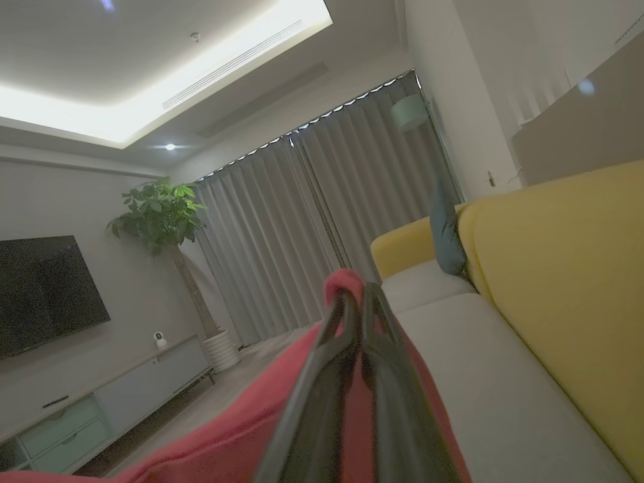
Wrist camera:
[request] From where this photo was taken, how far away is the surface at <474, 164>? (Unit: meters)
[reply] About 2.238 m
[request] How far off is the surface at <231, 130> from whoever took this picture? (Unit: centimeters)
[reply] About 396.0 cm
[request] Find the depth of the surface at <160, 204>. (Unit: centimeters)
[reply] About 322.5 cm
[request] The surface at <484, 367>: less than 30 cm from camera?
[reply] No
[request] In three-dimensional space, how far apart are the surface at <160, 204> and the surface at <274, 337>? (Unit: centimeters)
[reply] About 190.2 cm
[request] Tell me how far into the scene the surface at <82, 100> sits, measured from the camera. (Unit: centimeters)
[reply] About 288.5 cm
